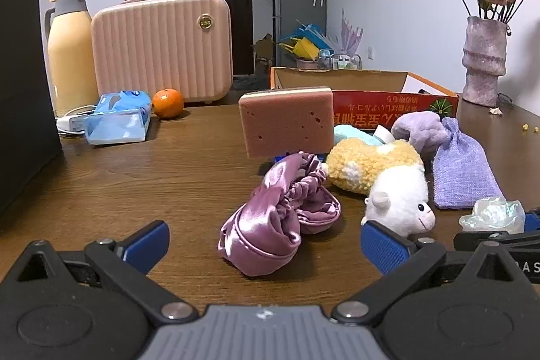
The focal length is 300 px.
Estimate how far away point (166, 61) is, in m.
0.579
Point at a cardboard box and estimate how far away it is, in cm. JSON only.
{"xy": [369, 99], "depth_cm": 44.6}
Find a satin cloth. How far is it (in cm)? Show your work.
Location: (291, 204)
Edges: (254, 189), (300, 242)
Apparent span = sqrt((300 - 254)^2 + (242 - 189)^2) = 70 px
Physical span: about 5.1 cm
Depth = focal length * physical span / apparent span = 300 * 5.1 / 70 = 21.9 cm
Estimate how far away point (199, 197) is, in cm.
31.3
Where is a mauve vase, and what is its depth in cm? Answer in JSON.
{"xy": [485, 44], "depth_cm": 59.5}
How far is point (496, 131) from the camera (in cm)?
49.0
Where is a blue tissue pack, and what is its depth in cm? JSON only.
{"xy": [121, 115], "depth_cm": 43.1}
